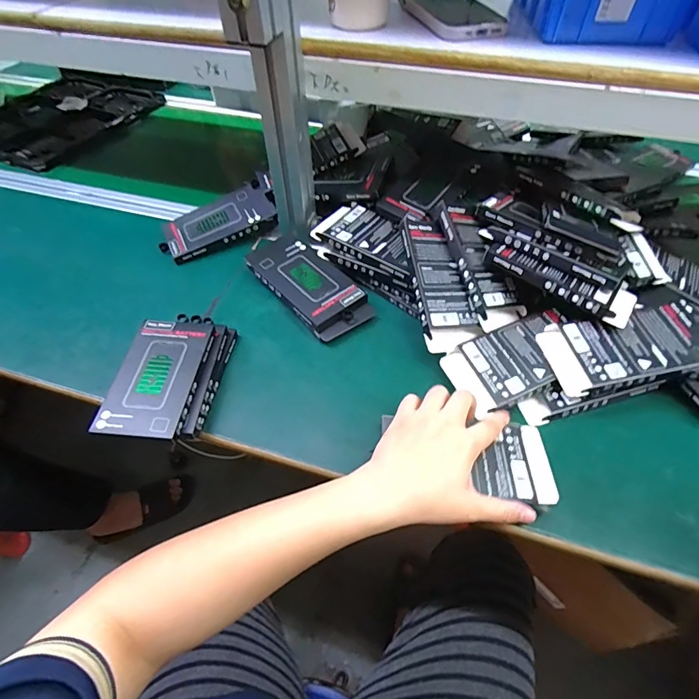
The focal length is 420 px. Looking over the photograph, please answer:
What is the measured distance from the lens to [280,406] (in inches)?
17.39

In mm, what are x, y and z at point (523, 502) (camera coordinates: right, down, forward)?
(149, 131, 362)

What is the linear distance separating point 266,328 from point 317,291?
7.4 centimetres

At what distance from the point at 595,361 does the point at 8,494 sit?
97.8 centimetres

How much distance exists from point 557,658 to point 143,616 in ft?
3.02

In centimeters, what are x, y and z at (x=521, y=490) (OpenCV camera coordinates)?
(14.9, 12.2, 36.8)

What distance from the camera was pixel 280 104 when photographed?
44.7cm

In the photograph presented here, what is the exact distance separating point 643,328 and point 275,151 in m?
0.44

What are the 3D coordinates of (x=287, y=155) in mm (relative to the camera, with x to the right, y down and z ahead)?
(-71, -222, 484)

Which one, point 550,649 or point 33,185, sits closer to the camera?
point 33,185

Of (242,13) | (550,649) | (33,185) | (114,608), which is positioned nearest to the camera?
(114,608)

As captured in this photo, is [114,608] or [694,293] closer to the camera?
[114,608]

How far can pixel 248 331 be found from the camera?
0.50 m

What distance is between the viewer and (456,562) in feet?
1.98

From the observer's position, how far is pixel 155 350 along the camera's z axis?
43.1cm

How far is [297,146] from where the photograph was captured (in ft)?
1.59

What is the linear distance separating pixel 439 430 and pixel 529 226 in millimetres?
259

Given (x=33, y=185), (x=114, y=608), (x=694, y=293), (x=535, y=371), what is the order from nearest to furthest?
(x=114, y=608) → (x=535, y=371) → (x=694, y=293) → (x=33, y=185)

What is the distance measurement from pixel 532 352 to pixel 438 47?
31.4 cm

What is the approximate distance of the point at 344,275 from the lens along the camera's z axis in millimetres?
530

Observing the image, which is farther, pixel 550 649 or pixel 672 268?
pixel 550 649

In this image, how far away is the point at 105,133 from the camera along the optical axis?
2.651ft

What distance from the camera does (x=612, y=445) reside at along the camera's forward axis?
406 mm
